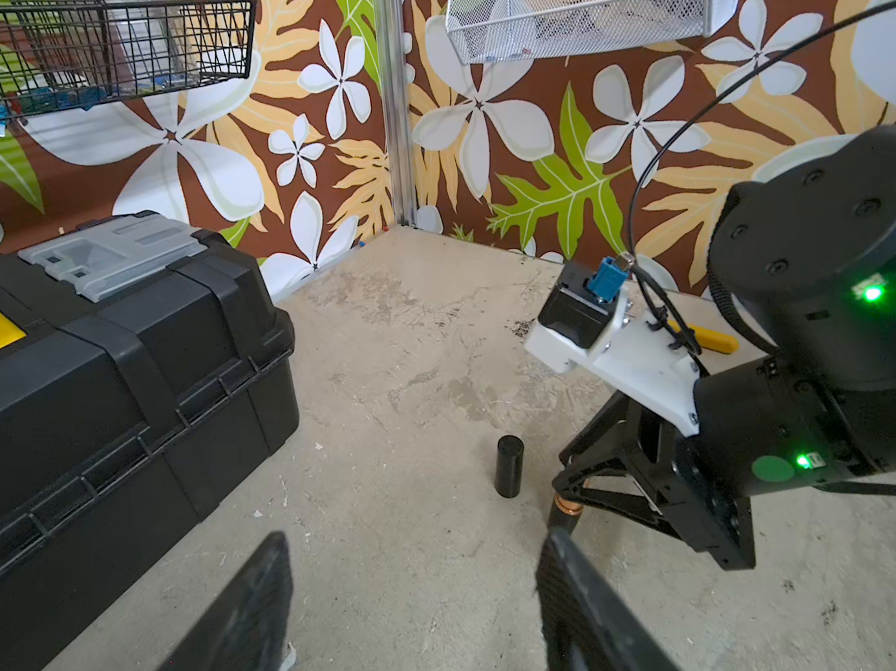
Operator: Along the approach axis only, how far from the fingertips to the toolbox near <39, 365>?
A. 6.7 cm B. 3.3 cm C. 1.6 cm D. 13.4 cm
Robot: D.
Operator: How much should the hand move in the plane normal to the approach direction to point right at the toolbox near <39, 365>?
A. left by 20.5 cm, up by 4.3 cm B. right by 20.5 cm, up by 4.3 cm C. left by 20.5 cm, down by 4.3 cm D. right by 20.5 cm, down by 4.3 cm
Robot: C.
